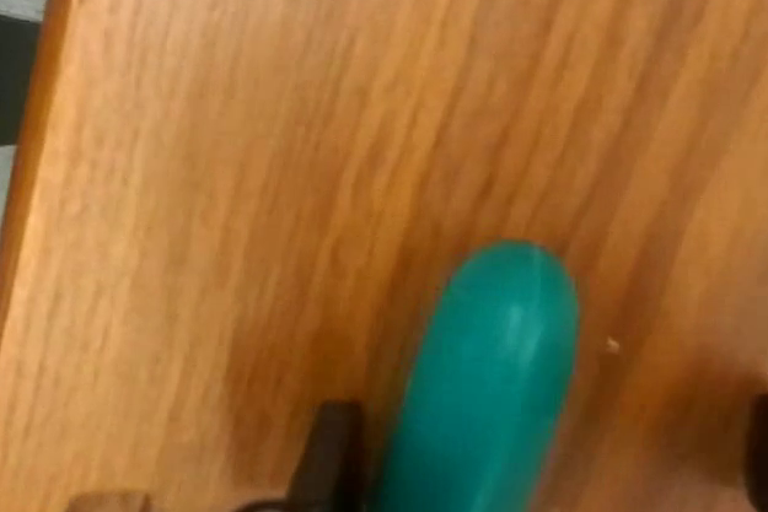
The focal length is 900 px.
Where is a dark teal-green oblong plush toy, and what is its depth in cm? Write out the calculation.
Position in the image: (489, 382)
Endpoints: (403, 394), (551, 443)
Size in pixels = sqrt((551 - 403)**2 + (443 - 394)**2) = 156 px
True size ~ 2.6 cm
Depth = focal length * true size / size in pixels = 900 * 2.6 / 156 = 15.0 cm
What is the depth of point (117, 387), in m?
0.160
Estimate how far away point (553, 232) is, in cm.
15.6
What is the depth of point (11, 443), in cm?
16.2
